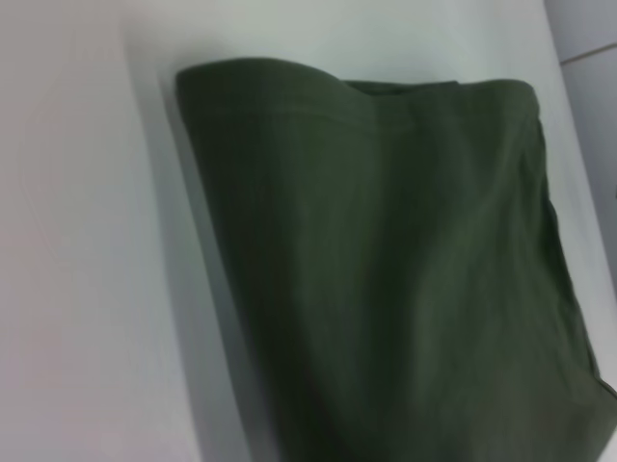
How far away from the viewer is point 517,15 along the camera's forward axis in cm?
55.5

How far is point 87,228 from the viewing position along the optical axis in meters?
0.17

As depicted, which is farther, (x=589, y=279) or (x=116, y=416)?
(x=589, y=279)

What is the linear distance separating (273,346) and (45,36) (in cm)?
12.0

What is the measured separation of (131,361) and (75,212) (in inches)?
1.75

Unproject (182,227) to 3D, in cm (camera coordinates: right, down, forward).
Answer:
(-3.9, -0.2, 19.4)

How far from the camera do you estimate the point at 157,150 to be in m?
0.19

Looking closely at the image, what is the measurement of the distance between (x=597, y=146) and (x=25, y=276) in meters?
0.67

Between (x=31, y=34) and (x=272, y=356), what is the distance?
4.92 inches

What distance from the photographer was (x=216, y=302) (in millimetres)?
199

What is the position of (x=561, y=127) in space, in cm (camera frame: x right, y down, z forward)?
(26.5, -11.0, 60.6)

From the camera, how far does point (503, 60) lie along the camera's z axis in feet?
1.63

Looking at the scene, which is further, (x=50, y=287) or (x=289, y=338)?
(x=289, y=338)

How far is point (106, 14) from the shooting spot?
0.605 ft

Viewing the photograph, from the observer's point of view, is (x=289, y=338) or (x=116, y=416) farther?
(x=289, y=338)

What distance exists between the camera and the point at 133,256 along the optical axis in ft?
0.57

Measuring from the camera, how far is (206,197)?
0.677 feet
